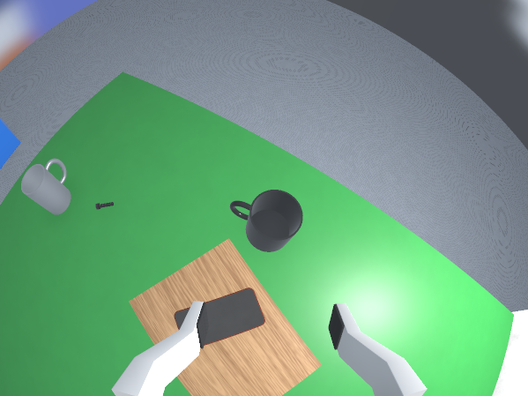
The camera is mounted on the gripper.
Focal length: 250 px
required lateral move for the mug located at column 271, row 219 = right
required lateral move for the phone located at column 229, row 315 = left
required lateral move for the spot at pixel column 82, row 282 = left
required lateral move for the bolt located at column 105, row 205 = left
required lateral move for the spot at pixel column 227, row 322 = left
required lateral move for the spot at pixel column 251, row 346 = left
